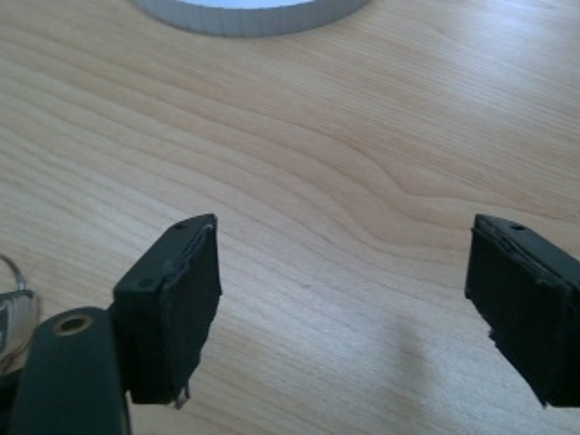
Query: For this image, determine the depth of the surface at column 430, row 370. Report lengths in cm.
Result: 12.3 cm.
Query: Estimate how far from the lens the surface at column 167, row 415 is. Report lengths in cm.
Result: 11.8 cm.
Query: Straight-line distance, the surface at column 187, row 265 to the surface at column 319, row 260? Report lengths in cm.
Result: 7.3 cm.
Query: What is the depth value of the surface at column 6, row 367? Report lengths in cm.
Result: 12.2 cm.
